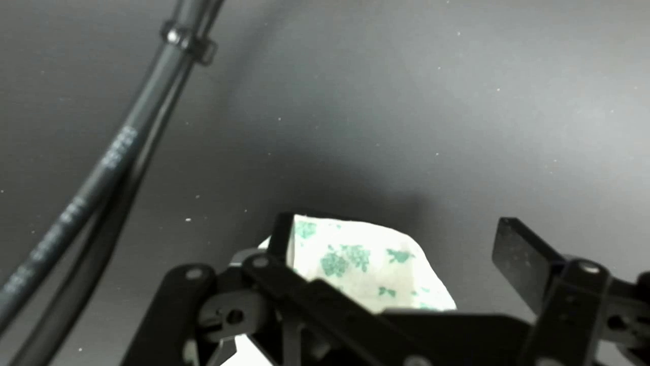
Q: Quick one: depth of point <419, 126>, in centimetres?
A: 18.6 centimetres
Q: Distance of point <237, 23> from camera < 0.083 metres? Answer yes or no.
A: no
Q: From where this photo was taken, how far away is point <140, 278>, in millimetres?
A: 193 millimetres
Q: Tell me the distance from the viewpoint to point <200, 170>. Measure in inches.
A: 7.0 inches
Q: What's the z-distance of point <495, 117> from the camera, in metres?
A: 0.190 metres
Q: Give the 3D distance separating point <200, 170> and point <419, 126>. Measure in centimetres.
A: 11.0 centimetres
